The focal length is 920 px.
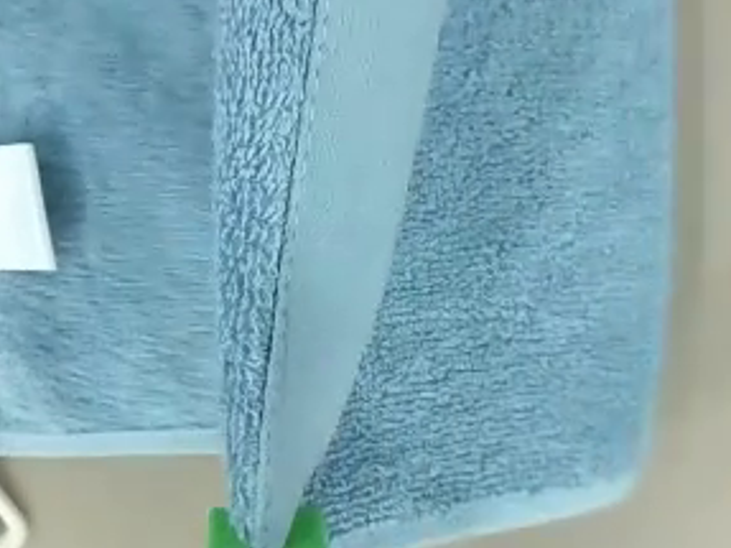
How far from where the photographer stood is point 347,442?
0.220 m

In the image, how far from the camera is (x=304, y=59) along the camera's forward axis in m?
0.136

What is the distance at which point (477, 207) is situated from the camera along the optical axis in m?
0.208

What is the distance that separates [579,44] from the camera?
0.204 metres

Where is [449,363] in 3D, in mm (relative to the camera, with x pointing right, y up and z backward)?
(20, -21, -217)

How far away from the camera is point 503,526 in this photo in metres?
0.232

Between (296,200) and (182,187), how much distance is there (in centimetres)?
8.7

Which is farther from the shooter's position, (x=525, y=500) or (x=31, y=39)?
(x=525, y=500)

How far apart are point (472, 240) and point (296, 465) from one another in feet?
0.284

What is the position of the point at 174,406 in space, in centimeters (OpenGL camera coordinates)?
(-4.9, -3.4, -23.1)

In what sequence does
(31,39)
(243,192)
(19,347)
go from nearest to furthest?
(243,192), (31,39), (19,347)

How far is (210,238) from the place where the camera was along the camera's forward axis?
219 millimetres

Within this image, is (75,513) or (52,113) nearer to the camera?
(52,113)

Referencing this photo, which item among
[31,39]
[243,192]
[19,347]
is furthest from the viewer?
[19,347]

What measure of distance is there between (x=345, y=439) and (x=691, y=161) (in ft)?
0.355

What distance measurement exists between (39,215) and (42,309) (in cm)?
2.5

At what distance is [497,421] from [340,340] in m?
0.092

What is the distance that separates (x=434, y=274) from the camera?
8.31 inches

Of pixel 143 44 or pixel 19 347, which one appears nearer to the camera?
pixel 143 44

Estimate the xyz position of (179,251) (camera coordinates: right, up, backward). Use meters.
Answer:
(-0.045, 0.006, -0.220)

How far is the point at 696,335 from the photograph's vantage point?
0.229 metres

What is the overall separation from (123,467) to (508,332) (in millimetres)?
107

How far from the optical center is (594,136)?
209 mm
